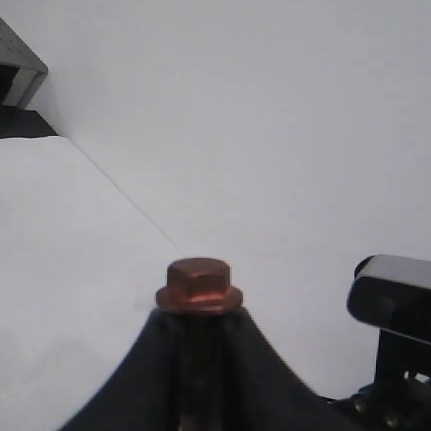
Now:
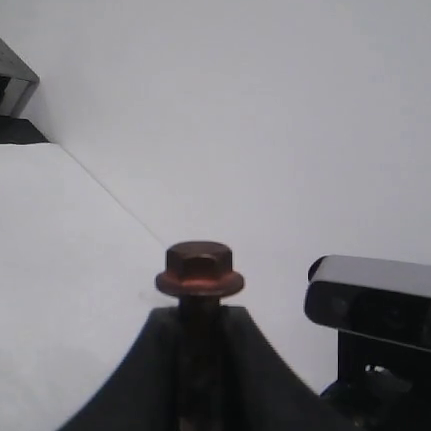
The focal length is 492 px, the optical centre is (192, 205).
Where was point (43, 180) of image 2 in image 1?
[51, 175]
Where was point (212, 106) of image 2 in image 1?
[227, 105]
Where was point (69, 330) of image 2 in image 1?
[80, 334]
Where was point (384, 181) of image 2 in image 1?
[401, 190]
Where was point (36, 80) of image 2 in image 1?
[44, 70]
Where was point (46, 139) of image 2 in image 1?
[54, 132]
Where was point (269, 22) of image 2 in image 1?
[289, 22]
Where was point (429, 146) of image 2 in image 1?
out of view
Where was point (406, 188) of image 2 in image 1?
[424, 198]
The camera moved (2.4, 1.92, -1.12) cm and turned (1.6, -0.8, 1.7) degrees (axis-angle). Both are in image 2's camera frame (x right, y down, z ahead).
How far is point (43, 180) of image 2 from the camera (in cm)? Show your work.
Match in image 1: (51, 175)
Lens distortion: small
With the camera's turn undone = (51, 175) rotated by (-1.6, 0.8, -1.7) degrees = (58, 193)
Shift in x = 58 - 43 = 15 px
Pixels from centre = 58 - 192 = -134 px
Depth = (focal length * move right - pixels from centre * move ahead) / shift = (492 * 2.4 - (-134) * (-1.12)) / 15 = (1180.8 - 150.08) / 15 = 1030.72 / 15 = 68.7 cm
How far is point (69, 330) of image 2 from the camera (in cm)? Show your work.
Match in image 1: (80, 334)
Lens distortion: small
With the camera's turn undone = (80, 334) rotated by (-1.6, 0.8, -1.7) degrees = (90, 352)
Shift in y = 352 - 330 = 22 px
Pixels from centre = 352 - 205 = 147 px
Depth = (focal length * move down - pixels from centre * move ahead) / shift = (492 * 1.92 - 147 * (-1.12)) / 22 = (944.64 - (-164.64)) / 22 = 1109.28 / 22 = 50.4 cm
